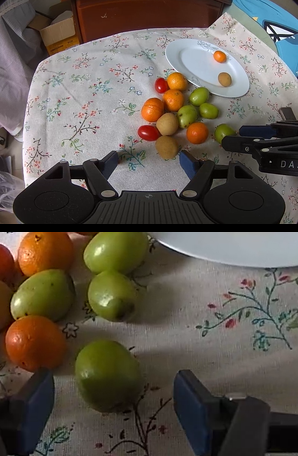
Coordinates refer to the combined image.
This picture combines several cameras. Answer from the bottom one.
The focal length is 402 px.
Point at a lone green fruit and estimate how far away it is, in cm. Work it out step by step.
Location: (108, 375)
Edge pixels: (101, 339), (114, 411)
Apparent span = √((114 - 101)² + (411 - 339)²) = 73 px
True span ≈ 3.2 cm
Depth = focal length × true span / apparent span = 402 × 3.2 / 73 = 17.6 cm
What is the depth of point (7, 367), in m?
0.207
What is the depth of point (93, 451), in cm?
17.0
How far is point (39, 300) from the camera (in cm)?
20.2
